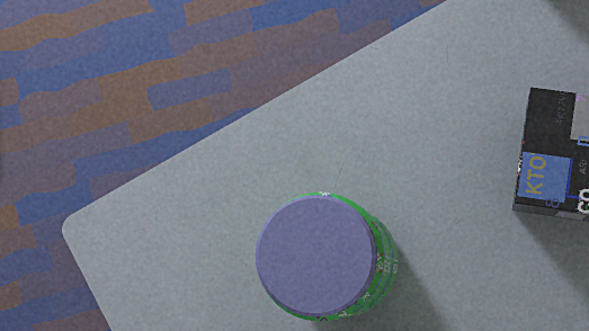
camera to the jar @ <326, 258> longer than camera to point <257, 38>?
no
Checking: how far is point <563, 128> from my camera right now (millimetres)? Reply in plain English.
From the lens, point <563, 128> is about 725 millimetres away.
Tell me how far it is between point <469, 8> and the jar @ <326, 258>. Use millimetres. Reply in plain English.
The Euclidean distance from point <469, 8> to the jar @ <326, 258> measures 233 millimetres.
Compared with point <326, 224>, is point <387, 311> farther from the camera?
yes
